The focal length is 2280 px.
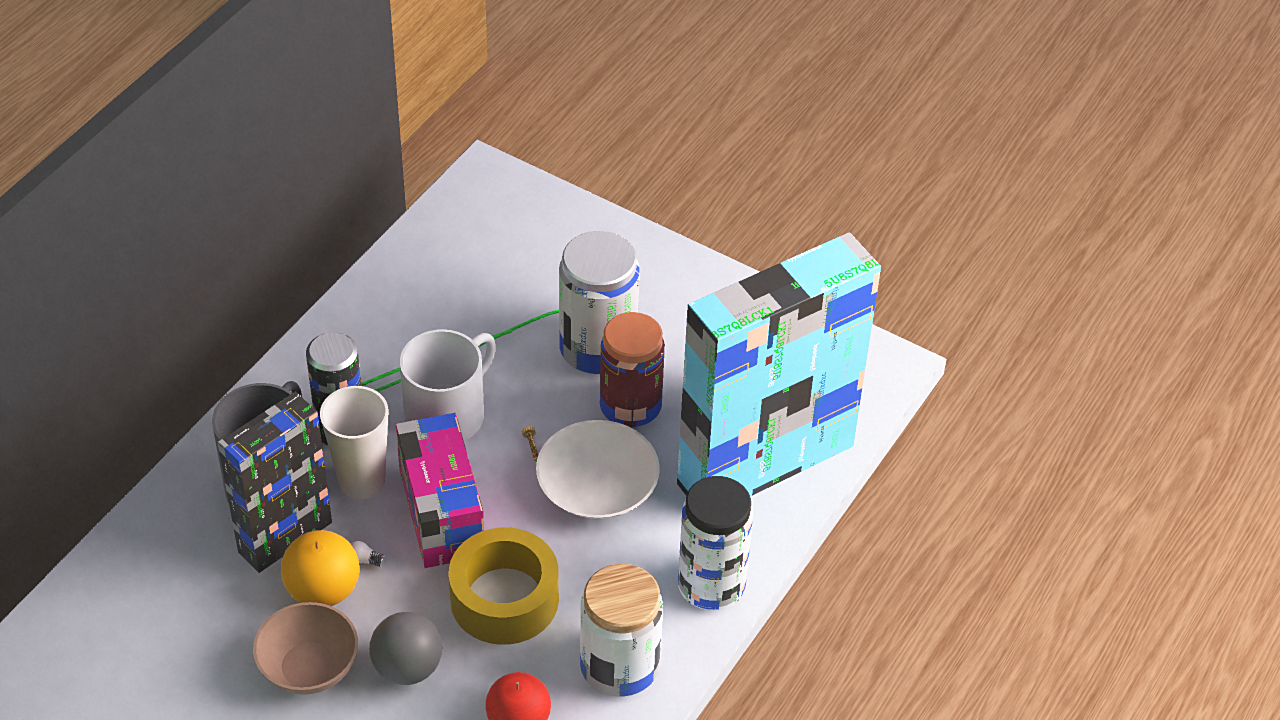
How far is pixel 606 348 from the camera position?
2.378 meters

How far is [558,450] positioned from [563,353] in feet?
0.461

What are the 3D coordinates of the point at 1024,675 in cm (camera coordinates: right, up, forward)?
(53.2, -43.7, 315.0)

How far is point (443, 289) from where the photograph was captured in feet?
8.455

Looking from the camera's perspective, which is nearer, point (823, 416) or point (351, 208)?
point (823, 416)

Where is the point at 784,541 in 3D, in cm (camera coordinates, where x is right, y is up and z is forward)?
(15.0, -18.8, 235.9)

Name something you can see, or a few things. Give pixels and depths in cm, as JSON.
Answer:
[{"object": "jar", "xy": [715, 543], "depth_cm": 220.7}, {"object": "bolt", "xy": [529, 435], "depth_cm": 243.0}]

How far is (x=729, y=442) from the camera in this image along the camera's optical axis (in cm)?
229.7

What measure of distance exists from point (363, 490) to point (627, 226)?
19.22 inches

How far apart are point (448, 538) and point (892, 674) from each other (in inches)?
40.90

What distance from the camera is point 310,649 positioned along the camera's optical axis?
225.4 cm

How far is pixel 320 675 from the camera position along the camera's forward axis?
2.234m

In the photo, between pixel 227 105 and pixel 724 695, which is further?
pixel 724 695

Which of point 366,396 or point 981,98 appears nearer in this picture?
point 366,396

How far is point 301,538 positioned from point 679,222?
5.069 ft

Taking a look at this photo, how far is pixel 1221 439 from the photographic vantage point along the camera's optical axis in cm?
343.3

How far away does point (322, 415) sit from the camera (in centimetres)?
230.6

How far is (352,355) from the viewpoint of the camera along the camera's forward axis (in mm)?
2335
